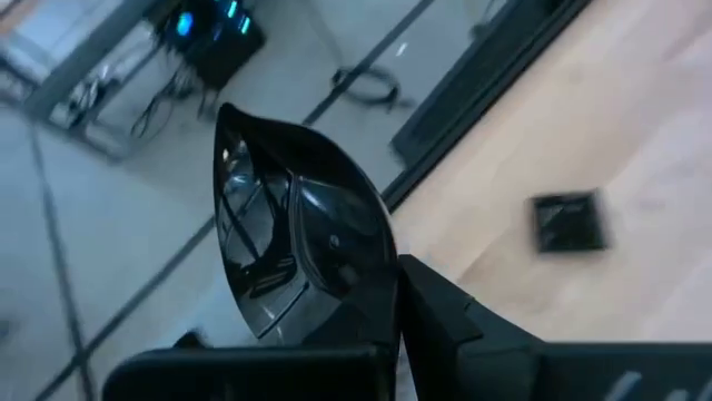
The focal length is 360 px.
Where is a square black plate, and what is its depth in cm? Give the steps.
Pixel: (567, 217)
Endpoints: (566, 194), (571, 251)
Size in the image = √((571 − 566)² + (251 − 194)²) = 57 px
True size ≈ 5.9 cm
Distance from the camera = focal length × true size ÷ size in the image = 360 × 5.9 ÷ 57 = 37.3 cm
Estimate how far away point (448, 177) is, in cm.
43.6
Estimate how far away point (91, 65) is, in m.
2.002
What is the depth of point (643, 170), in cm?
35.6
